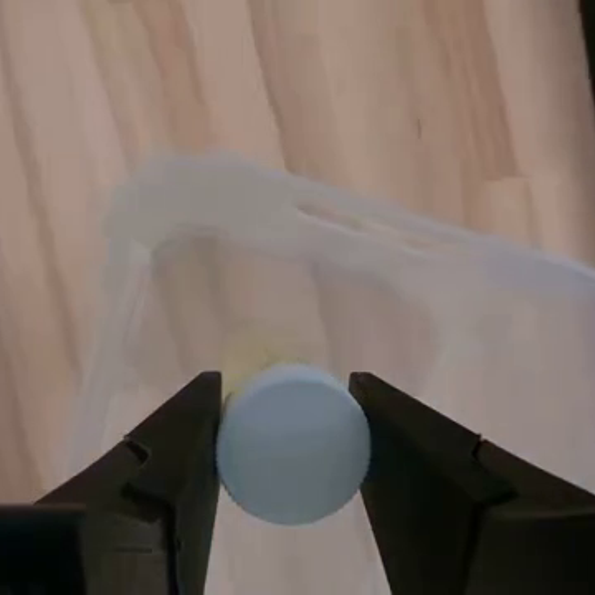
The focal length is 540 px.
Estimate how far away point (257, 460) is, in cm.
8.7
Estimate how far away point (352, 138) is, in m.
0.210
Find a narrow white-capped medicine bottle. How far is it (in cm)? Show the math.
Position in the image: (291, 445)
Opposite edges: (220, 424), (369, 438)
Apparent span = √((369 - 220)² + (438 - 424)²) = 150 px
Physical span ≈ 2.5 cm
Depth = focal length · physical span / apparent span = 540 · 2.5 / 150 = 9.0 cm
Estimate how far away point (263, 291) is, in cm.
20.6
